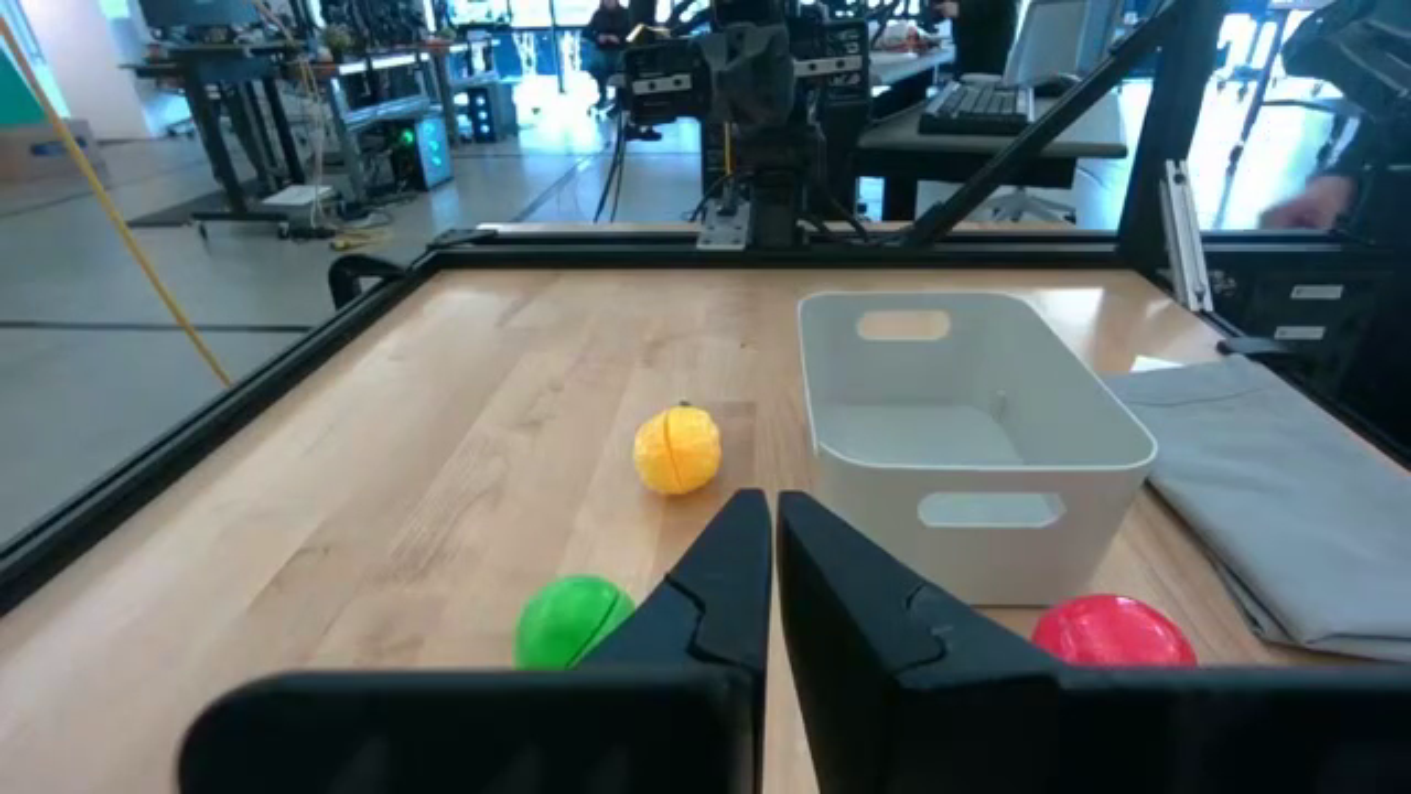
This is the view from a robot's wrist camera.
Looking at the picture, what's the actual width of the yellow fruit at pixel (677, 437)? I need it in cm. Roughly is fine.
5

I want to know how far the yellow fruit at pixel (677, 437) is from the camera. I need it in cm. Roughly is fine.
38

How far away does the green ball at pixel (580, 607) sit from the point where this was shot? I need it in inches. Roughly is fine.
11

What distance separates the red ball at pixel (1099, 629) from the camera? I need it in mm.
256

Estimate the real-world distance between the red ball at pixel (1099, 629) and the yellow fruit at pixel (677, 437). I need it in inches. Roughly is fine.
8

